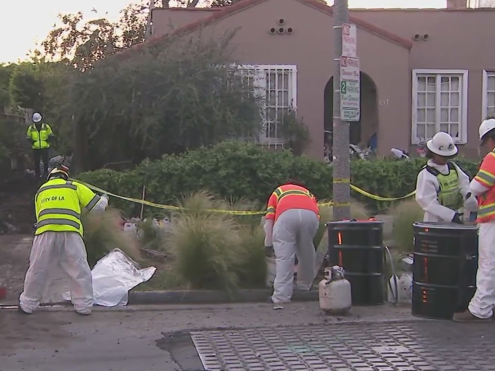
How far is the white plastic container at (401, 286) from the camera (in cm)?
767.6
